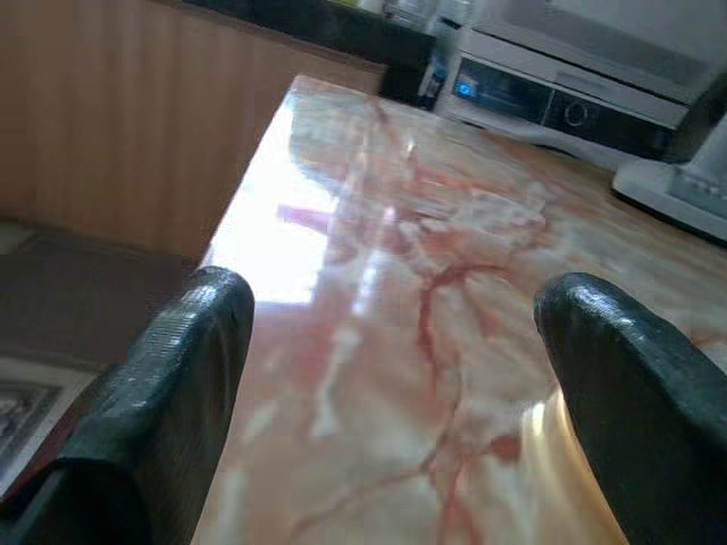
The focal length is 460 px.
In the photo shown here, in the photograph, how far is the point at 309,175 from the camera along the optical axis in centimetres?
34.5

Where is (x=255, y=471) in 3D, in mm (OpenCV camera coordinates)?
(-34, 60, 139)

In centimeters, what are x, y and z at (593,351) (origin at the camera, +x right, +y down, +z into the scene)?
(3.9, 1.4, 8.1)

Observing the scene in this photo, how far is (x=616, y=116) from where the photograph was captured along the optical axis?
79.3 cm

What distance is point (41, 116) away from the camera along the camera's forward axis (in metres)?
0.880

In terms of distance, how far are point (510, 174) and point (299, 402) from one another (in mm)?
433

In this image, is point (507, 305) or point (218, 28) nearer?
point (507, 305)

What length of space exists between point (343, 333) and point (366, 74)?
731 millimetres

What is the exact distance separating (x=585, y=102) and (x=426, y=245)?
634 mm

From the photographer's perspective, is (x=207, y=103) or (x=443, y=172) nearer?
(x=443, y=172)

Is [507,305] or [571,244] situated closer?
[507,305]

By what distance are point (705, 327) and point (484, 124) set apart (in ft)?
1.751

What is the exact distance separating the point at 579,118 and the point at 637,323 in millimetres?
829

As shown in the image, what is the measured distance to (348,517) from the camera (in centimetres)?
13.6

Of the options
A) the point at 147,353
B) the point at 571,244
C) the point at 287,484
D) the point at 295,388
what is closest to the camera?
the point at 147,353

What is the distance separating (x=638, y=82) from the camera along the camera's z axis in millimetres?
762

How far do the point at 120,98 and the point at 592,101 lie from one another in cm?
84.8

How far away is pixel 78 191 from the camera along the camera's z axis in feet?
3.102

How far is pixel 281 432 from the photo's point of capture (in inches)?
6.06

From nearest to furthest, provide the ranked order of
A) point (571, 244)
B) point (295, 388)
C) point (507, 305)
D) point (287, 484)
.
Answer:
point (287, 484) < point (295, 388) < point (507, 305) < point (571, 244)

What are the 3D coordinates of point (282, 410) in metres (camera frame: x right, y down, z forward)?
(-0.030, 0.048, 0.161)

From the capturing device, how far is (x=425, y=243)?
307 millimetres

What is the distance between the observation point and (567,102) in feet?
2.540
